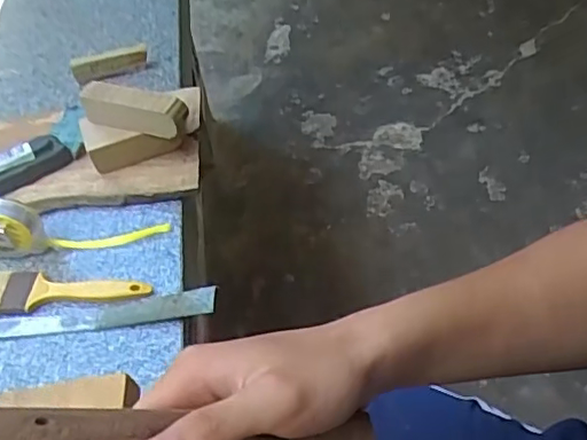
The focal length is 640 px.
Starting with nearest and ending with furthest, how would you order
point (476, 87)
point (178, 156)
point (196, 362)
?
point (196, 362) < point (178, 156) < point (476, 87)

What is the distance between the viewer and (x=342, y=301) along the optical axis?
4.220ft

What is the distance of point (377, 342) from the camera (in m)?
0.318

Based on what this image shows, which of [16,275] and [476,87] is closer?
[16,275]

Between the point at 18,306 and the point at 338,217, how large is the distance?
3.175 ft

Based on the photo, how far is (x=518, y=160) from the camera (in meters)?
1.489

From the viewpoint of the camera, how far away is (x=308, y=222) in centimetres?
150.4

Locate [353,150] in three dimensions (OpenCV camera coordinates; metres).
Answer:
(0.152, -0.176, 1.614)

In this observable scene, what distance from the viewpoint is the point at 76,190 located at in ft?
2.287

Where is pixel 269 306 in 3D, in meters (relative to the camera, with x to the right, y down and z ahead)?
(-0.048, 0.177, 1.308)

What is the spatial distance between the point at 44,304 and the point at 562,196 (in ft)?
3.826

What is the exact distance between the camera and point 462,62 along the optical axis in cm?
174.1

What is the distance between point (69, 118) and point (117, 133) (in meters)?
0.092

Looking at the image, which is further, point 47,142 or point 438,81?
point 438,81

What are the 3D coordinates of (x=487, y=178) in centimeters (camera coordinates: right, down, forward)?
(44.8, -9.6, 146.2)

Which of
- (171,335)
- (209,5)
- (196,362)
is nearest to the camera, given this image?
(196,362)

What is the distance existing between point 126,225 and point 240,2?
5.408 feet

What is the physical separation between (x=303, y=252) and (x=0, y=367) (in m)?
0.853

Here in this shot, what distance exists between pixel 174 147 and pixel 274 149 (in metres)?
0.955

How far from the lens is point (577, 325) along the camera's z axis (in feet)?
1.222

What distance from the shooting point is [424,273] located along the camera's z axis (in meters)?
1.329

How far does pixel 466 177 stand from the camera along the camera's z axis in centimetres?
149.4

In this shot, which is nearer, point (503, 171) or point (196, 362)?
point (196, 362)
